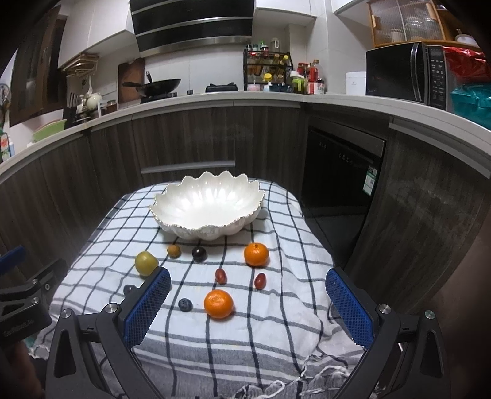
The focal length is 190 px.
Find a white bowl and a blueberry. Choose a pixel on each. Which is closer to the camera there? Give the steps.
White bowl: at (208, 207), depth ~ 52.1 cm
Blueberry: at (184, 304), depth ~ 25.7 cm
Comparison: 25.7 < 52.1
Closer to the camera: blueberry
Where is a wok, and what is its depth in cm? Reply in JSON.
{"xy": [152, 89], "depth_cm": 91.2}
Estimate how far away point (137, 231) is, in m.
0.43
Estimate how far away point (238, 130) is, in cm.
94.0
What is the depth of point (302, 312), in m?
0.24
